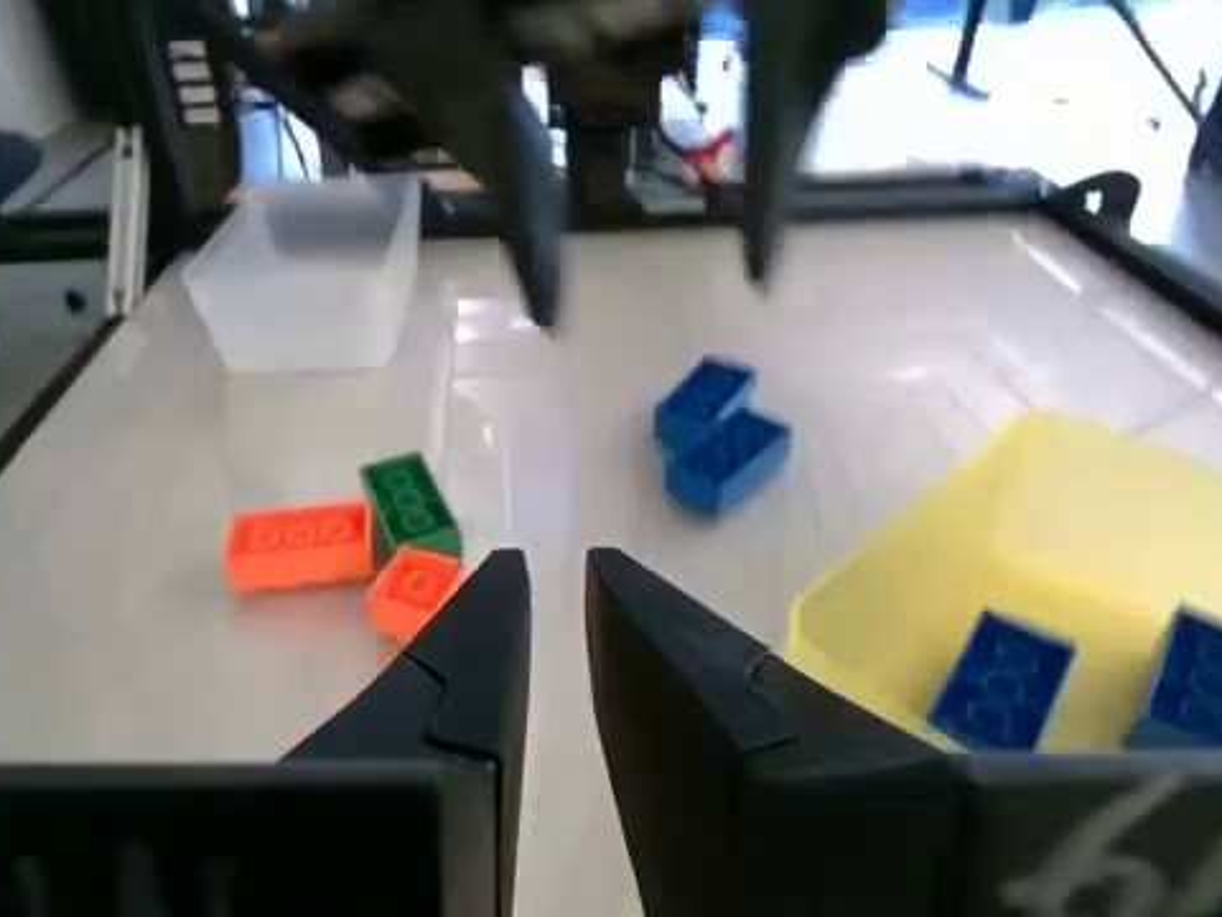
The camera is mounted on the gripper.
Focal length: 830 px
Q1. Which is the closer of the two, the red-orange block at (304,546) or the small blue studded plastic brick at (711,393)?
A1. the red-orange block

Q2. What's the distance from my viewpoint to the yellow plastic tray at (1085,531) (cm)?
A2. 33.6 centimeters

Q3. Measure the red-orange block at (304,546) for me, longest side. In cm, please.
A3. 6.3 centimeters

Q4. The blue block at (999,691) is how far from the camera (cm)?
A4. 28.7 centimeters

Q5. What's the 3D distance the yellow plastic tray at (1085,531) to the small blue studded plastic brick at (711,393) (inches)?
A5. 6.9 inches

